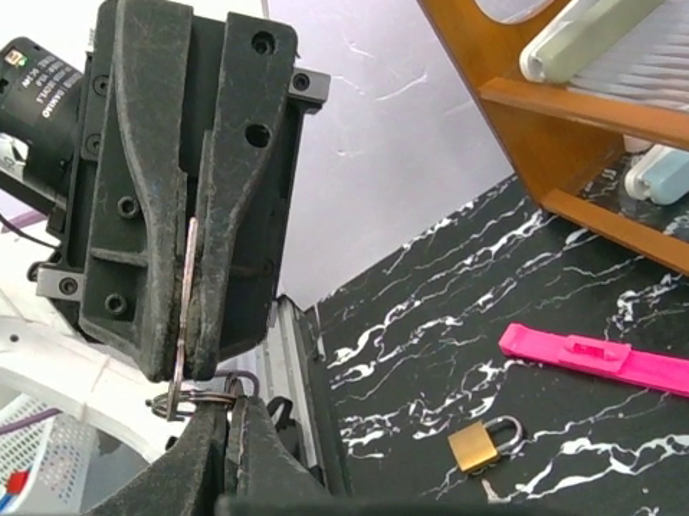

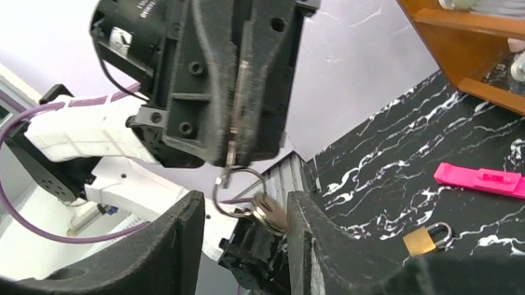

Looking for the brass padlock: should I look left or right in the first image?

right

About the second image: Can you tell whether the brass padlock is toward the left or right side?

right

